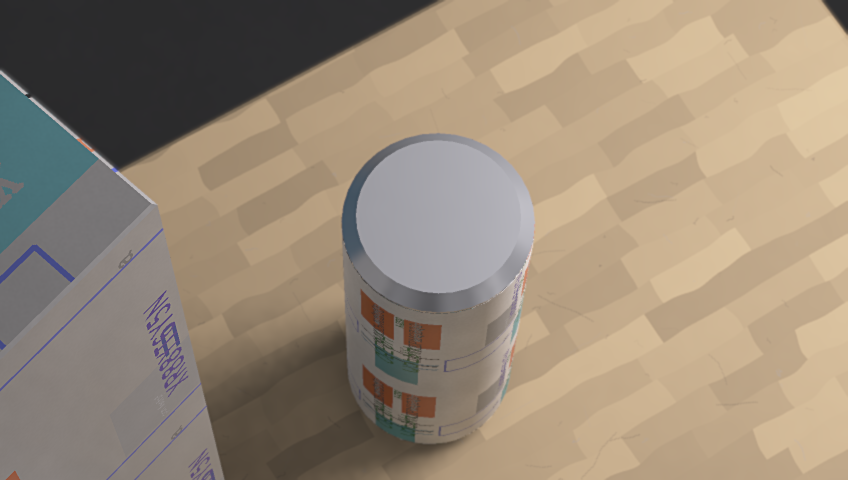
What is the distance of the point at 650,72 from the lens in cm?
77.3

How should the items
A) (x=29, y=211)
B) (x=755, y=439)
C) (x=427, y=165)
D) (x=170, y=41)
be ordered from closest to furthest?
(x=29, y=211)
(x=427, y=165)
(x=755, y=439)
(x=170, y=41)

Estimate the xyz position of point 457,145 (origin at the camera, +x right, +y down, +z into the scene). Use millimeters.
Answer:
(9, -26, 615)

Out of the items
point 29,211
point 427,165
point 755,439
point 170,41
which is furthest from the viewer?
point 170,41

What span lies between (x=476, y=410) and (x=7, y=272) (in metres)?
0.291

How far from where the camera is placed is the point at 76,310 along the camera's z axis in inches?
17.19

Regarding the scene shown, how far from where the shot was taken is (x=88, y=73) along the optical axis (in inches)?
60.84

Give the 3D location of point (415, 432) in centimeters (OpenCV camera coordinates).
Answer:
(-0.3, 6.1, 70.7)

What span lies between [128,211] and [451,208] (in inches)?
7.37

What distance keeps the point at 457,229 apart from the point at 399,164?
2.5 centimetres

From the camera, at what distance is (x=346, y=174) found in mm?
756

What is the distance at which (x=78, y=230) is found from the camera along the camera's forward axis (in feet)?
1.412

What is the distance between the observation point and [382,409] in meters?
0.698

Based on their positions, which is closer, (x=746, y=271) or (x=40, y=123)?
(x=40, y=123)

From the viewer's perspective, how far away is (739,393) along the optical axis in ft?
2.396

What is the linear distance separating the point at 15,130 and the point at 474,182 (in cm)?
19.7

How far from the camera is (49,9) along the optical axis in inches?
61.53

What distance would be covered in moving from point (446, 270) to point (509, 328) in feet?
0.174

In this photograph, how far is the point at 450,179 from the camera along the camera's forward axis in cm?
61.1

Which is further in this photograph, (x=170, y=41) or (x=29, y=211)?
(x=170, y=41)

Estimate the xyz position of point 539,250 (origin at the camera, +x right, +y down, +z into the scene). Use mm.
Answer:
(39, 4, 748)

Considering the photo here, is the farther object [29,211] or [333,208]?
[333,208]

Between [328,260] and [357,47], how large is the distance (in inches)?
3.14
